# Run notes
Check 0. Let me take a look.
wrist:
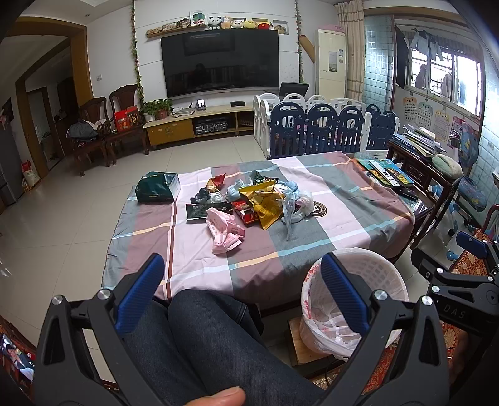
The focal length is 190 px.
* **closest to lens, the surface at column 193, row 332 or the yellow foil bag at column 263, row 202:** The surface at column 193, row 332.
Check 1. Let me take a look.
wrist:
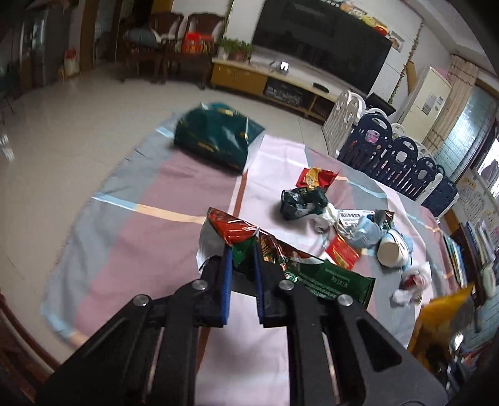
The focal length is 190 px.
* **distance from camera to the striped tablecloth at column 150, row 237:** 22.3cm.
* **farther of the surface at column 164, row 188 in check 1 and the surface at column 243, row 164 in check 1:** The surface at column 243, row 164 in check 1.
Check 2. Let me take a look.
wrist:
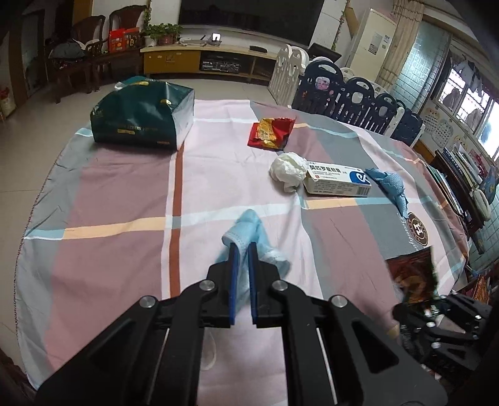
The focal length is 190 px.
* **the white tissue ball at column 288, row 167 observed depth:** 23.3cm.
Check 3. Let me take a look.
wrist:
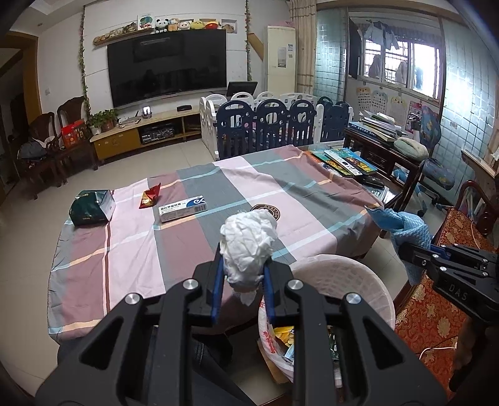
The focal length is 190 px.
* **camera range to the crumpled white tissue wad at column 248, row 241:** 10.8cm.
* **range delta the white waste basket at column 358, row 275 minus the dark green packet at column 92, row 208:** -10.3cm.
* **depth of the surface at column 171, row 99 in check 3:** 232.0cm.
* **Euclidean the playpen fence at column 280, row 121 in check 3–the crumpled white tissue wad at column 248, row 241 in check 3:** 191.6cm.
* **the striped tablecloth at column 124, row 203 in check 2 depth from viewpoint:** 18.9cm.
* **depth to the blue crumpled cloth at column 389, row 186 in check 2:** 29.6cm.
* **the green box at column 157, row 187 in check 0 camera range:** 63.1cm.
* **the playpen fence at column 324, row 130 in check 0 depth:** 175.0cm.
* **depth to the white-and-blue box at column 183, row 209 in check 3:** 50.9cm.
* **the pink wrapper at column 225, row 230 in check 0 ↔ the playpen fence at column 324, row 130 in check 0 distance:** 174.7cm.
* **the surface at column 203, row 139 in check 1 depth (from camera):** 32.3cm.
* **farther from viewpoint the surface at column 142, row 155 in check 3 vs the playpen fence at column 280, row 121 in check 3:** The surface at column 142, row 155 in check 3.
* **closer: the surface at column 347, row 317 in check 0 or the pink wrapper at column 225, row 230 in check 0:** The surface at column 347, row 317 in check 0.
